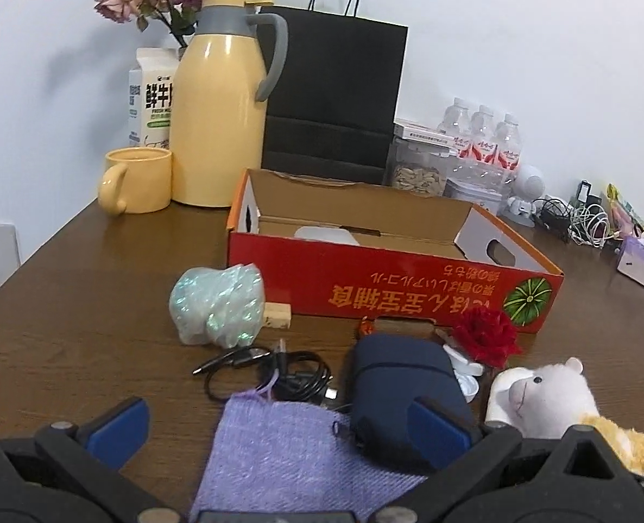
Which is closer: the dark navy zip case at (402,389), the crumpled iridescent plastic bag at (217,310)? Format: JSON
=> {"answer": "dark navy zip case"}
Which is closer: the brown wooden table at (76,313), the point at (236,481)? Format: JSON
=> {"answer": "point at (236,481)"}
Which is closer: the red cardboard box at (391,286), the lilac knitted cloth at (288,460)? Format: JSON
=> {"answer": "lilac knitted cloth"}
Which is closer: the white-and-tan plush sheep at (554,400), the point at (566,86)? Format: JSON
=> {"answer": "white-and-tan plush sheep at (554,400)"}
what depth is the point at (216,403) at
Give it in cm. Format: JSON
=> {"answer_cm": 23.8}
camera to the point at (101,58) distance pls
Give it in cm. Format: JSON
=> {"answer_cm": 65.9}
